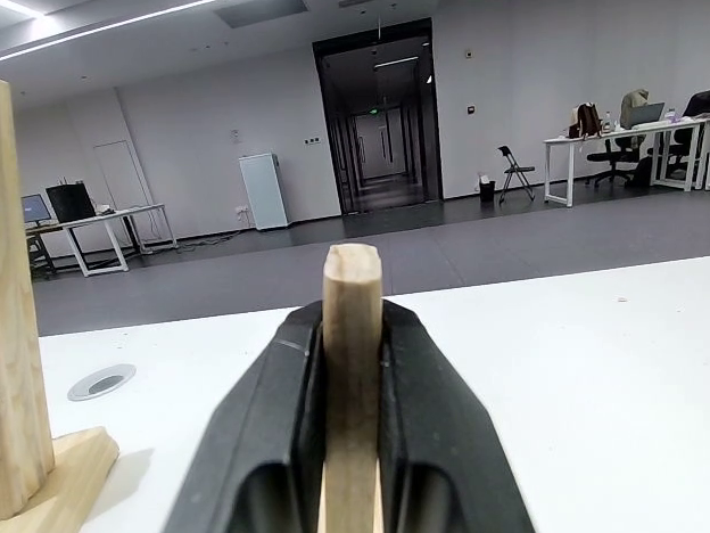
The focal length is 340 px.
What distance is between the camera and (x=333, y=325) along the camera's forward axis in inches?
2.83

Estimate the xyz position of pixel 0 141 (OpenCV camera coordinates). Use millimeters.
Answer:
(-171, -60, 166)

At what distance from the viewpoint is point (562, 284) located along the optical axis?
340 mm

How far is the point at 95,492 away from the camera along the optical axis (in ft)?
0.599

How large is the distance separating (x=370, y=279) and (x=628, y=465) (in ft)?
0.596

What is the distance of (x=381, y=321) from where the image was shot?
0.244 ft

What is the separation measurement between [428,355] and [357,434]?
0.026 m

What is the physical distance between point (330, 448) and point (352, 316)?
33 mm

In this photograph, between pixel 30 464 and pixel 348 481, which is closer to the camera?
pixel 348 481

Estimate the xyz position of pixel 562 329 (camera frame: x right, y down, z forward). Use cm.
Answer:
(16.2, 4.9, 26.6)

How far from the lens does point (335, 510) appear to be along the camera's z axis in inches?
3.22

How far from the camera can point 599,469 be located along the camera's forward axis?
0.160m

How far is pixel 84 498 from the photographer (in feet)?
0.578

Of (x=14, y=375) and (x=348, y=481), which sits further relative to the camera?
(x=14, y=375)

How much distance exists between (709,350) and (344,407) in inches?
10.86

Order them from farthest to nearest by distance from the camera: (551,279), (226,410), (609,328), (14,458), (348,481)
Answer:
(551,279), (609,328), (14,458), (348,481), (226,410)

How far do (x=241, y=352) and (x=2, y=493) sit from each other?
6.89 inches

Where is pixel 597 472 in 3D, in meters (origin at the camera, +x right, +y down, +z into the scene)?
(0.116, 0.098, 0.159)

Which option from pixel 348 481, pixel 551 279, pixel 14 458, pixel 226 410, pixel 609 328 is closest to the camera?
pixel 226 410

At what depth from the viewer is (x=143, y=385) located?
0.962 feet

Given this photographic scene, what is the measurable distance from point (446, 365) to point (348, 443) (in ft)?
0.099

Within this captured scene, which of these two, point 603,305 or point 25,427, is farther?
point 603,305

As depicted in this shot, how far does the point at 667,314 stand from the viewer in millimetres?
263
